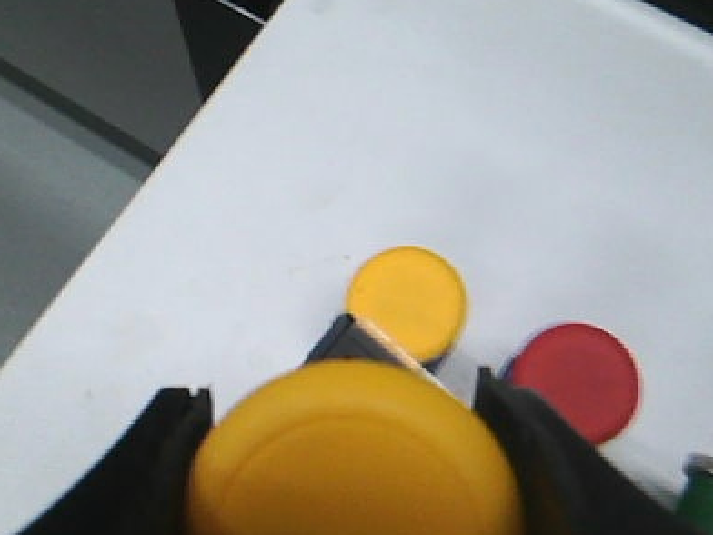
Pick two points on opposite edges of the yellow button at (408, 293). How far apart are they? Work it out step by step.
Real span ≈ 3.6 cm
Opposite edges: (365, 263), (460, 330)
Apparent span = √((460 - 365)² + (330 - 263)²) = 116 px
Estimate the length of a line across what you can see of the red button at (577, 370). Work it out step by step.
Real span ≈ 3.5 cm
Opposite edges: (535, 338), (633, 413)
Apparent span = √((633 - 535)² + (413 - 338)²) = 123 px
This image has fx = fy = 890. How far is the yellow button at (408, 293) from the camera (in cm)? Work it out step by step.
Distance from the camera = focal length × real span / apparent span = 890 × 3.6 / 116 = 27.6 cm
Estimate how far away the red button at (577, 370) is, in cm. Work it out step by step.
Distance from the camera = focal length × real span / apparent span = 890 × 3.5 / 123 = 25.3 cm
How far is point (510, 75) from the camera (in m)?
0.386
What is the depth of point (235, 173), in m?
0.370
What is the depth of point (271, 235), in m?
0.361
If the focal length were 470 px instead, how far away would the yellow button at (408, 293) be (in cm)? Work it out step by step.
Distance from the camera = focal length × real span / apparent span = 470 × 3.6 / 116 = 14.6 cm
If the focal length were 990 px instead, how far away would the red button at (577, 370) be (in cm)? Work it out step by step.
Distance from the camera = focal length × real span / apparent span = 990 × 3.5 / 123 = 28.2 cm
